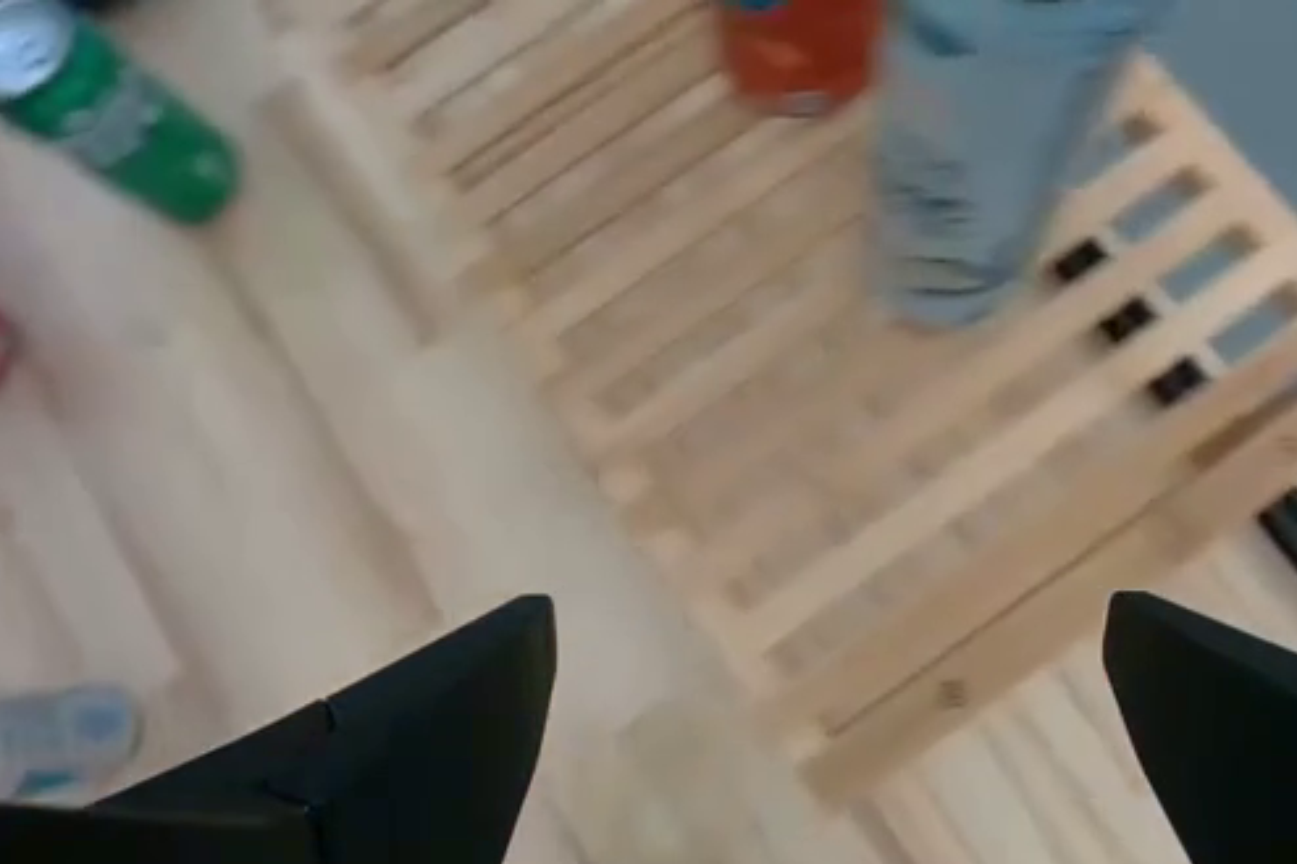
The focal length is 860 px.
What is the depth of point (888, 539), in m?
0.287
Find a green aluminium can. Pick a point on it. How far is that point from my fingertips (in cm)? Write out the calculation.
Where the fingertips would meet: at (844, 627), depth: about 10.9 cm
Green aluminium can: at (40, 64), depth: about 39.8 cm
Forward = object depth - fingertip depth = 39.8 - 10.9 = 28.9 cm
Right of the fingertips: about -34.8 cm
Down from the fingertips: about -21.4 cm
Distance = sqrt(forward^2 + right^2 + down^2) = sqrt(28.9^2 + (-34.8)^2 + (-21.4)^2) = 50.0 cm
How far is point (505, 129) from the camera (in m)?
0.325
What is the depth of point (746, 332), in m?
0.302
